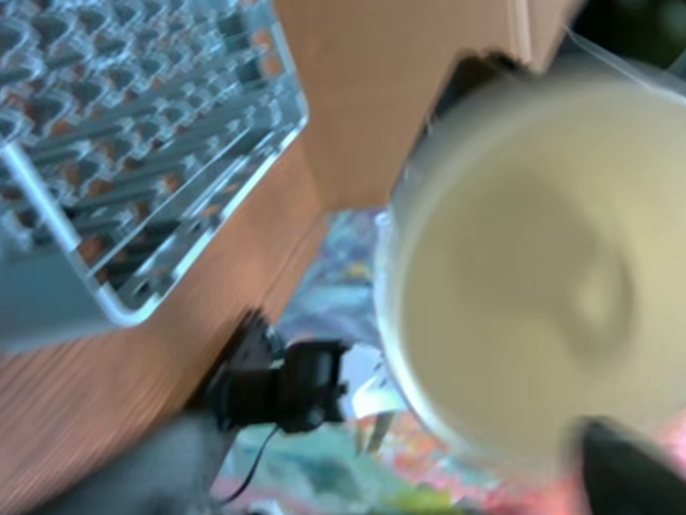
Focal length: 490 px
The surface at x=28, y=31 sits four hundred fourteen millimetres from the camera.
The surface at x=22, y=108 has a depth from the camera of four hundred four millimetres.
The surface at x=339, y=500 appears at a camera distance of one thousand four hundred twenty-seven millimetres.
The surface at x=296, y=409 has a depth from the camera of four hundred seventy-seven millimetres.
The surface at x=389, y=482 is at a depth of one thousand three hundred fifty-five millimetres.
